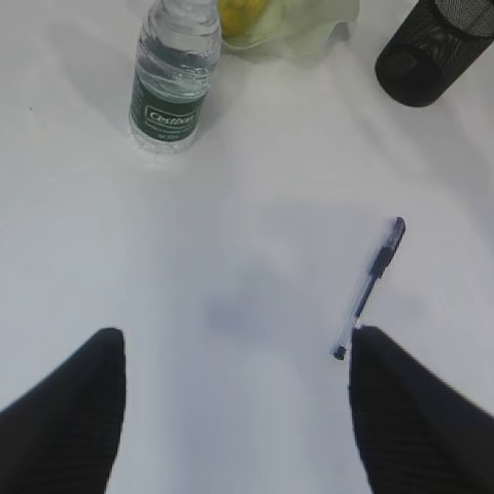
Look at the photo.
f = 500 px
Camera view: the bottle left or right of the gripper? left
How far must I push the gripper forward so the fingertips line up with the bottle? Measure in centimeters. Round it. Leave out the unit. 26
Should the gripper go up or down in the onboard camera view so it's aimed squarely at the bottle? up
